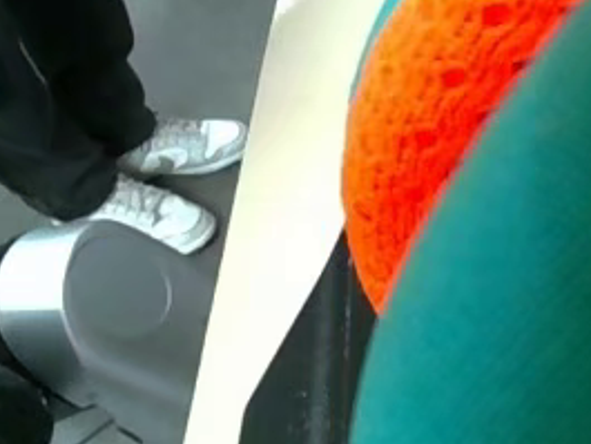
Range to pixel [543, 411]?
5.6cm

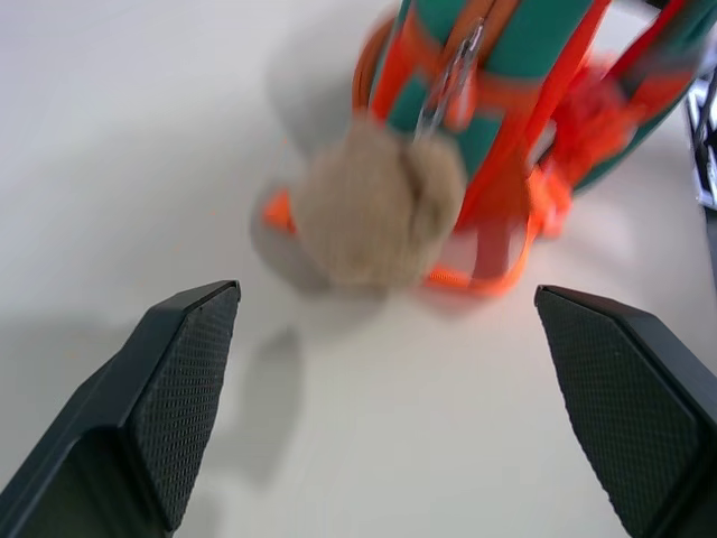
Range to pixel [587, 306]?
8.4cm

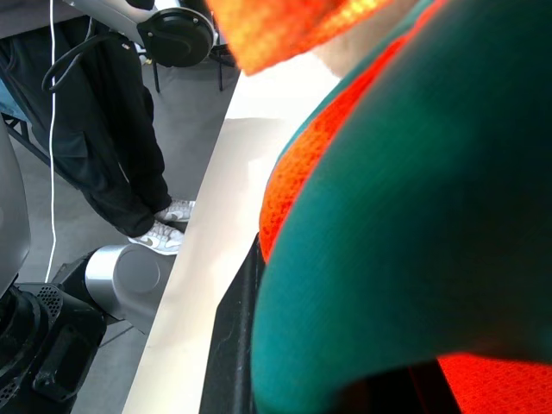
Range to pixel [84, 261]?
38.6cm

